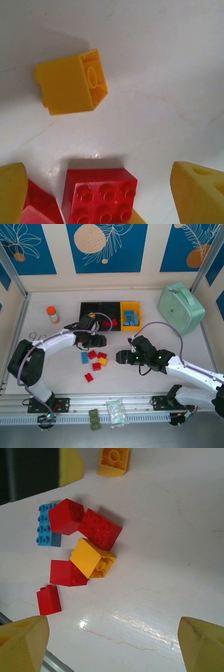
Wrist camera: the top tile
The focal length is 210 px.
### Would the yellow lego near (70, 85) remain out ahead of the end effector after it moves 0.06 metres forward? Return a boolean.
False

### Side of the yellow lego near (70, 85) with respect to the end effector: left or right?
Left

